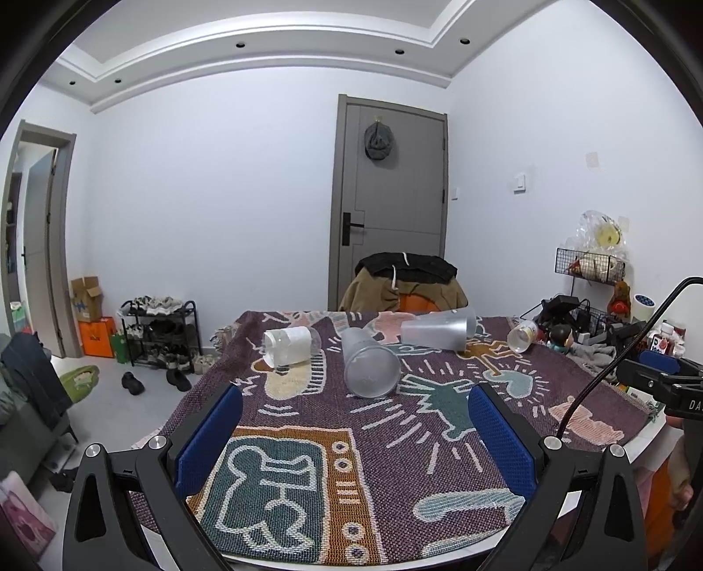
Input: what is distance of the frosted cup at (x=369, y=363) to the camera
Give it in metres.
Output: 0.40 m.
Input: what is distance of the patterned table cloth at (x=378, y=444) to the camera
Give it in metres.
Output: 0.30 m.
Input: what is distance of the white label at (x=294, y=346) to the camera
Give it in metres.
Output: 0.48 m.
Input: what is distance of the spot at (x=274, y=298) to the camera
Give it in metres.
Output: 1.93 m.
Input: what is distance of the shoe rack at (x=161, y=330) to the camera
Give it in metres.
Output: 1.63 m.
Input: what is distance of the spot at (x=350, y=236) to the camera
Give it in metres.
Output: 1.90 m.
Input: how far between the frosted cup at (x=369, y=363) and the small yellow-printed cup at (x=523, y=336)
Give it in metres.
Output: 0.42 m.
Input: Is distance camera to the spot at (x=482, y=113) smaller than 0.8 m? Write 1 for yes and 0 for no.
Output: 0
